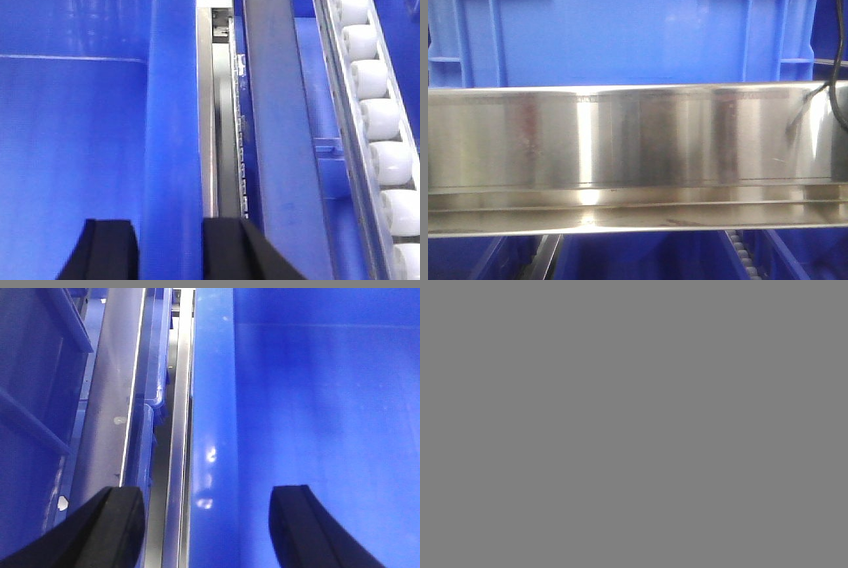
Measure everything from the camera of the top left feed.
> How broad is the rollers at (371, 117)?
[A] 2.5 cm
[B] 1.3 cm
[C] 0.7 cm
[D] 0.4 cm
[A]
